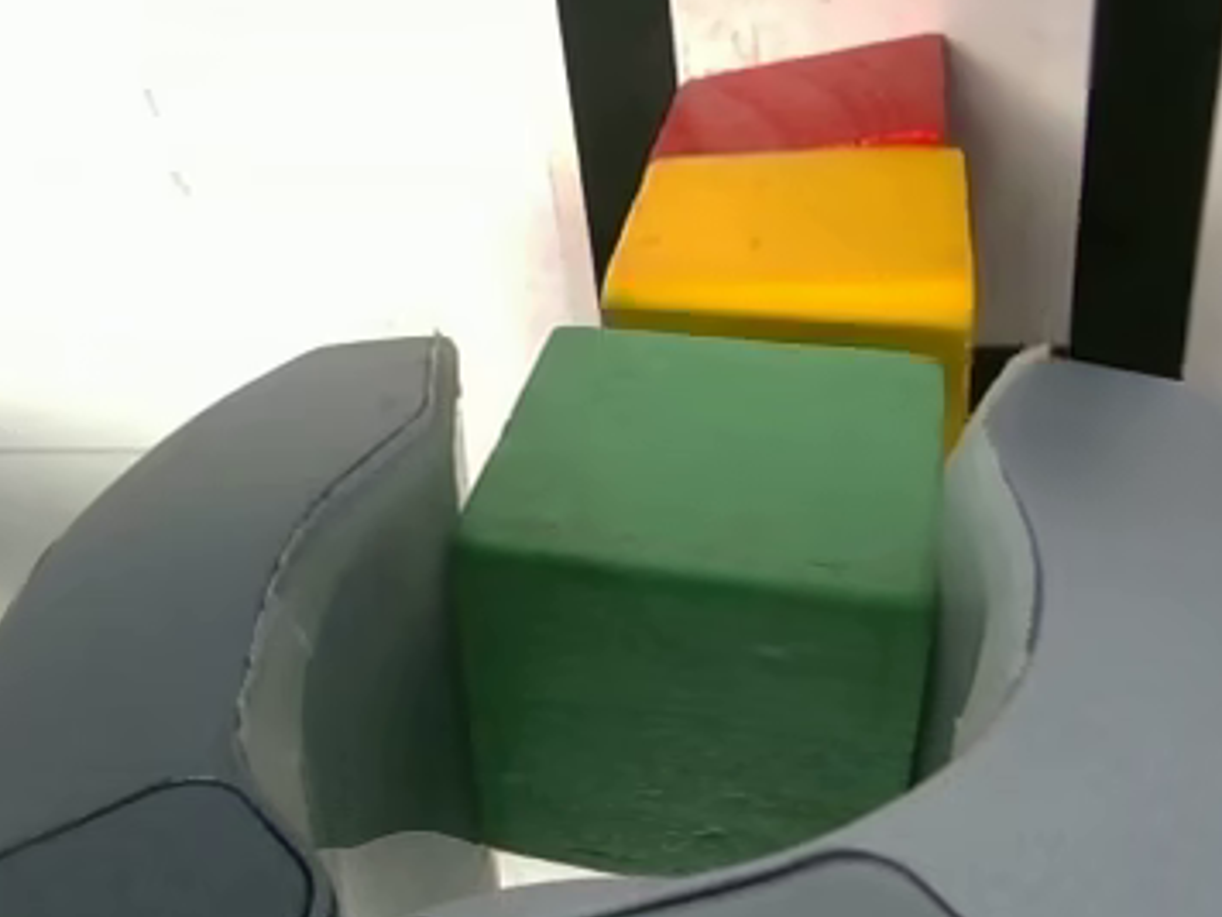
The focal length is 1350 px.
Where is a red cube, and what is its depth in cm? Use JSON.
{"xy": [815, 97], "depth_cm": 19.4}
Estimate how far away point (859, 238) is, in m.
0.155
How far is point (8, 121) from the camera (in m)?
0.255
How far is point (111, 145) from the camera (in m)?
0.252
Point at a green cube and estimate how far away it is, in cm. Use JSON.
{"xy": [705, 585], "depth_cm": 10.3}
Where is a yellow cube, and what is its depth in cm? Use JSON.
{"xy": [798, 242], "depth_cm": 15.8}
